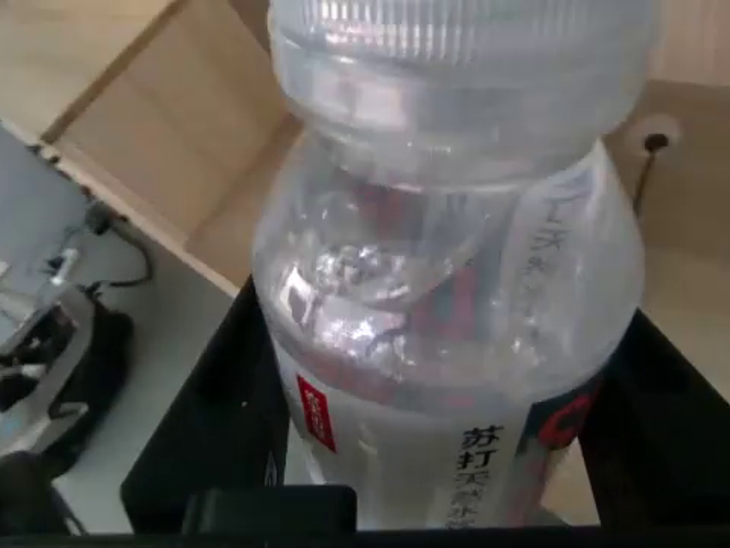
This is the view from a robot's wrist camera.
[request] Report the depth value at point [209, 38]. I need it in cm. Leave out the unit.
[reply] 73.4
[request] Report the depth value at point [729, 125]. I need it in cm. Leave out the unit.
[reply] 50.4
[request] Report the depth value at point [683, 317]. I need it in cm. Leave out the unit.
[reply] 43.9
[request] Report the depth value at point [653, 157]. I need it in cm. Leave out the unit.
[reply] 53.2
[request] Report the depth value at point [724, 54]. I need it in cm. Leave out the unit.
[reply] 47.6
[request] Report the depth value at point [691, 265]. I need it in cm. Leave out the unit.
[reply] 45.8
